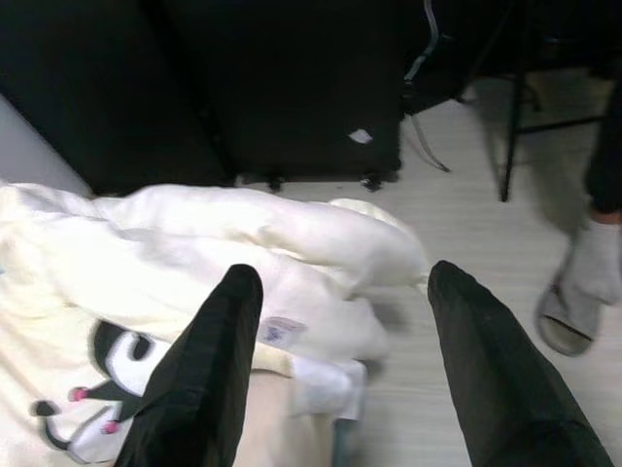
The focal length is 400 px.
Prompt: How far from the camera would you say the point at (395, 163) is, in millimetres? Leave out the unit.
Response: 998

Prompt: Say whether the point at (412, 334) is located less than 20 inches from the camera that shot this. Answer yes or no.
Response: No.

